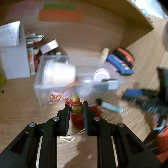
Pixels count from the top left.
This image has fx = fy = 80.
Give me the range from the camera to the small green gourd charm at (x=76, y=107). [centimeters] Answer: 11.0 cm.
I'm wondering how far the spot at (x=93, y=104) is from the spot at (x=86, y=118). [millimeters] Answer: 157 mm.
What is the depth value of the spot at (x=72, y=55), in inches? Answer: 16.4 in.
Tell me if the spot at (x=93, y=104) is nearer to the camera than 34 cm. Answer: Yes.
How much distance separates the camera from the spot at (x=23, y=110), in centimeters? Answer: 15.8 cm.
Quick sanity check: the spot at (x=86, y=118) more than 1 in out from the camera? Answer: Yes.
